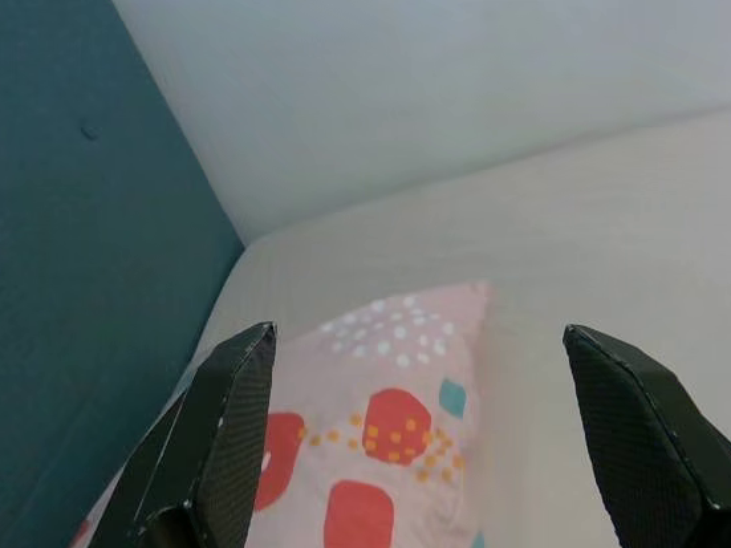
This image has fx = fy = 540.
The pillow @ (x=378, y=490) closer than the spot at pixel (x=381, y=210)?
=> yes
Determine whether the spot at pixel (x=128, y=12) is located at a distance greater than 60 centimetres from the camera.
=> yes
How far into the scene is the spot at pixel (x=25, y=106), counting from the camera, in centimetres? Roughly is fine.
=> 59 centimetres
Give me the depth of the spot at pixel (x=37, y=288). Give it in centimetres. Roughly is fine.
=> 56 centimetres
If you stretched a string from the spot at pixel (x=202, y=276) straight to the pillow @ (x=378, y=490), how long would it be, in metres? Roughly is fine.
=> 0.56 metres
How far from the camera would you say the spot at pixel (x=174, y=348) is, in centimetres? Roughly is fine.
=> 77 centimetres
